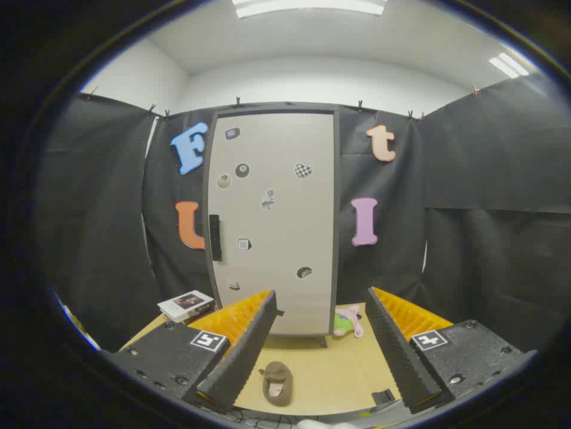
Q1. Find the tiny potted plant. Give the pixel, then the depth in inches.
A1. Not found

